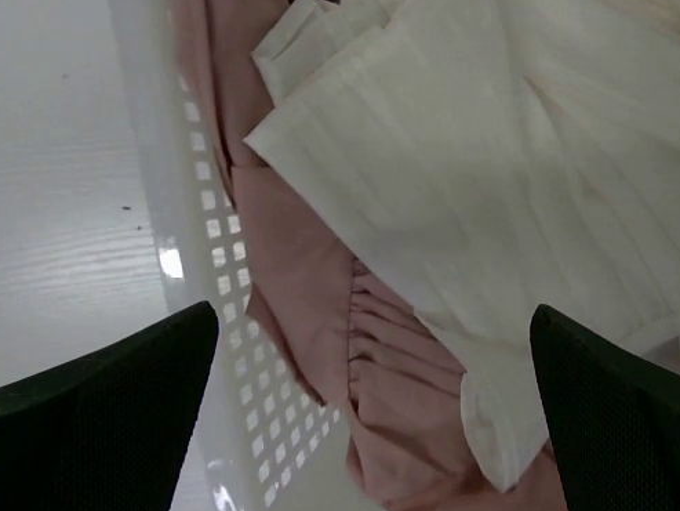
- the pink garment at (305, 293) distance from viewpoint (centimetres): 21.3
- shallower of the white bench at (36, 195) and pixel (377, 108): pixel (377, 108)
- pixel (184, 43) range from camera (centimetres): 18.2
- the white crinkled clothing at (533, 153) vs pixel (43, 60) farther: pixel (43, 60)
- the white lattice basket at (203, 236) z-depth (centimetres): 19.1
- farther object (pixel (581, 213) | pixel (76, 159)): pixel (76, 159)
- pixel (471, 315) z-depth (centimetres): 20.2
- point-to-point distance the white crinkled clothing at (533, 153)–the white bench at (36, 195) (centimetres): 25.7
